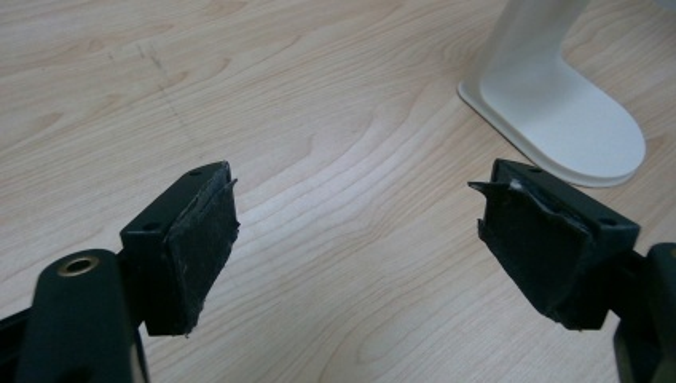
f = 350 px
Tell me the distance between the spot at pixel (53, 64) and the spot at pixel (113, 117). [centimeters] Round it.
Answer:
7 cm
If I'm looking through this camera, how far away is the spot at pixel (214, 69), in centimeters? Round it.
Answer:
26 cm
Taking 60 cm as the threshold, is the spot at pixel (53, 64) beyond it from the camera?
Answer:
no
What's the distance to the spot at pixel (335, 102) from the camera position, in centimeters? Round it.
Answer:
25 cm
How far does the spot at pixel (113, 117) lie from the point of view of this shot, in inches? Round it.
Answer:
9 in
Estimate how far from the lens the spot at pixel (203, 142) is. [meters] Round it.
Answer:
0.22 m
